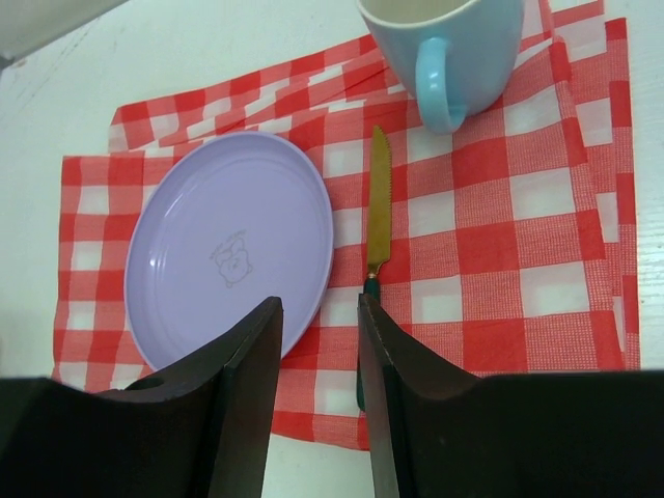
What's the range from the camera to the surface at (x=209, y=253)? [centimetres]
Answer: 33.8 centimetres
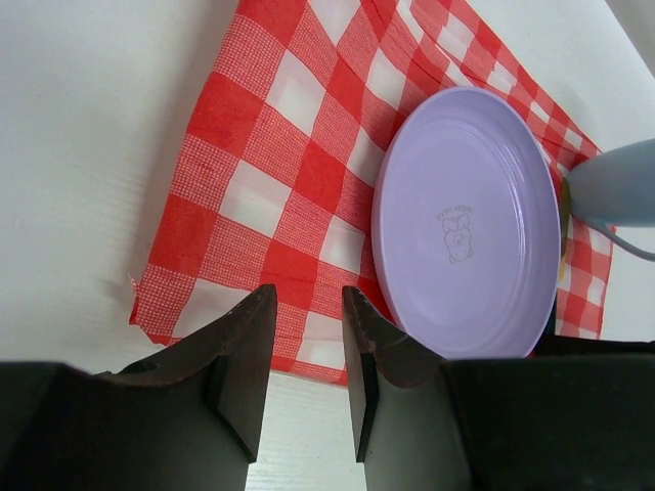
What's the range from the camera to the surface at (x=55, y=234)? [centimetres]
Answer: 15.9 centimetres
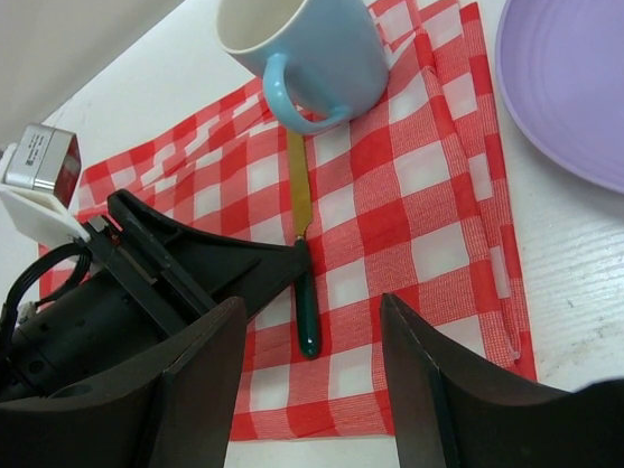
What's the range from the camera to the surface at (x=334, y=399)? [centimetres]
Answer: 25.3 centimetres
